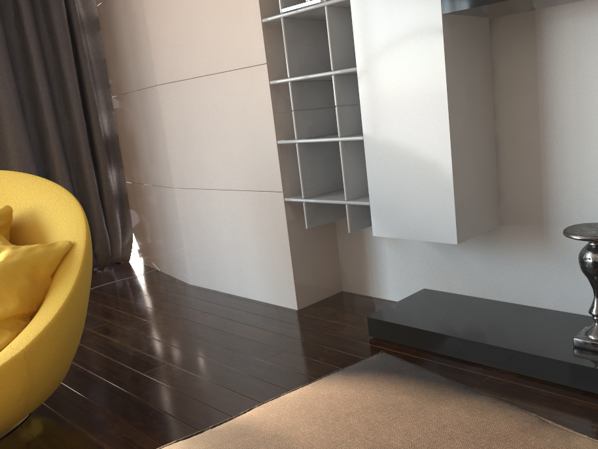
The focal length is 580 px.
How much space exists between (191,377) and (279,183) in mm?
1146

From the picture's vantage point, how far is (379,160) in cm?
268

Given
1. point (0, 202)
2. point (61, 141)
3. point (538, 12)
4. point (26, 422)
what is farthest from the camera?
point (61, 141)

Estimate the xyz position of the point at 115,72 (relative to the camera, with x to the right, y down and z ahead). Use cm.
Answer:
(-141, -118, 466)

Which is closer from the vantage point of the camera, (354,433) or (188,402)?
(354,433)

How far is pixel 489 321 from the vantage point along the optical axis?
8.38 ft

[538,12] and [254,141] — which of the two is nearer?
[538,12]

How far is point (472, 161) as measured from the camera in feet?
8.16

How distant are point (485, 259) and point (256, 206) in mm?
1377

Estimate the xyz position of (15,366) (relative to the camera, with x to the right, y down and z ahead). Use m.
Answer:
(-0.95, 0.48, 2.08)

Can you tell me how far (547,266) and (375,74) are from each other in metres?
1.19

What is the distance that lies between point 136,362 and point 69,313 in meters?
0.80

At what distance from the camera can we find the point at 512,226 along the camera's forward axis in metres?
2.64

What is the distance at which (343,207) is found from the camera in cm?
334

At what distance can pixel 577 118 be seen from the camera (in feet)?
7.58

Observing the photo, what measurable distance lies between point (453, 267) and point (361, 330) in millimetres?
585

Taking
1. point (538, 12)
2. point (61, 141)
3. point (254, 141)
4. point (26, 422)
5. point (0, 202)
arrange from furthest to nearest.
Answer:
1. point (61, 141)
2. point (254, 141)
3. point (0, 202)
4. point (26, 422)
5. point (538, 12)

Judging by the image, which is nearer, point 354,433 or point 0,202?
point 354,433

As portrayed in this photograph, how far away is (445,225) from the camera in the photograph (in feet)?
8.11

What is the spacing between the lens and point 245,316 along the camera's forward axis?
134 inches

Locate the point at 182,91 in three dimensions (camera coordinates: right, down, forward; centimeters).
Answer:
(-74, -85, 378)

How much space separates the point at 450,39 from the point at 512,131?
54cm

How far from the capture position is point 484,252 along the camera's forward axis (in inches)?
110
